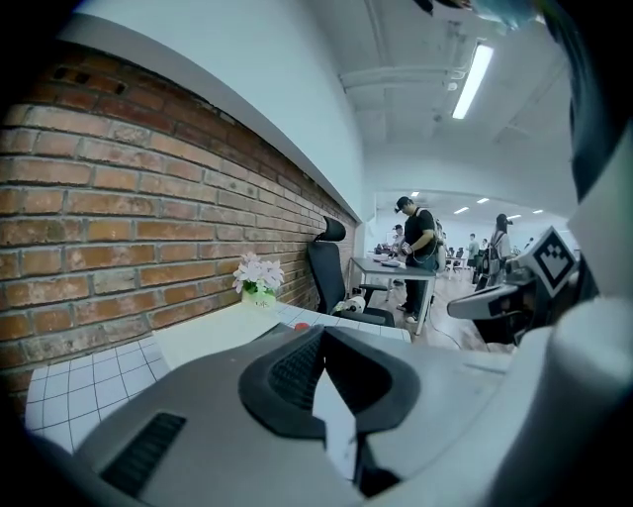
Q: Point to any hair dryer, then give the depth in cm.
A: Hair dryer not visible
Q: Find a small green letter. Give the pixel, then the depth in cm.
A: Small green letter not visible
Q: 100 cm — is point (275,308) closer than that to the camera? Write 1 for yes and 0 for no.
A: 1
